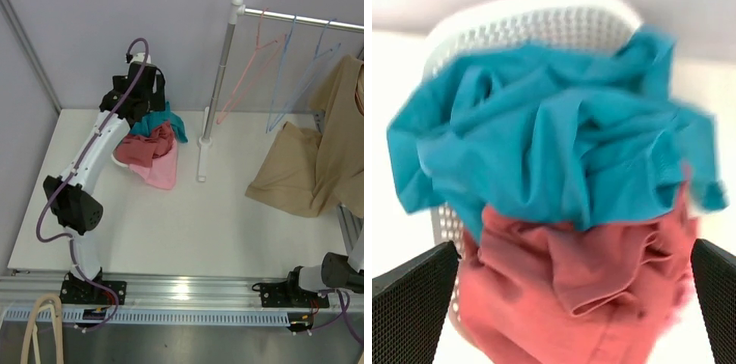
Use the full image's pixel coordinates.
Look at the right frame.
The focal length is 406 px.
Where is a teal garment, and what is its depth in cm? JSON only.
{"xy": [552, 146], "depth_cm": 31.3}
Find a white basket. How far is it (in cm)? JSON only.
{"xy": [533, 22], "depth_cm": 43.5}
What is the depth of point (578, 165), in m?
0.31
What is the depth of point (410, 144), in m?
0.36
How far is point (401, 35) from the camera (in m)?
0.51
